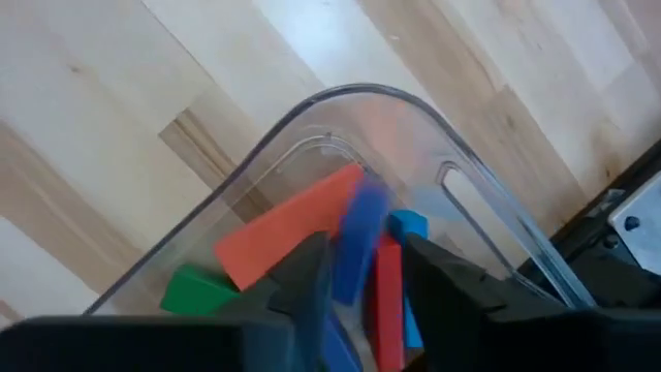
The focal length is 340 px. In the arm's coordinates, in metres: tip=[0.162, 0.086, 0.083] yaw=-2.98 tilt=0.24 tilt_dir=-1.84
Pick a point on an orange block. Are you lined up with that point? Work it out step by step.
Orange block: pixel (253, 248)
Where the gripper would land: (343, 204)
Offset right in the image ~ -0.047 m
Offset up in the image ~ -0.023 m
Image right, in the arm's axes = (cos(yaw), sin(yaw)) = (cos(-2.98), sin(-2.98)) = (-0.987, -0.161)
Image up, in the arm's axes = (-sin(yaw), cos(yaw)) = (0.161, -0.987)
Move = offset right * image right + offset up * image up = -0.047 * (-0.987, -0.161) + (-0.023) * (0.161, -0.987) = (0.043, 0.030) m
New position = tip + move = (0.162, 0.086) + (0.043, 0.030) = (0.205, 0.116) m
Length of the move = sqrt(0.043**2 + 0.030**2) = 0.052 m
Lined up (within 0.02 m)? 0.052 >= 0.02, so no
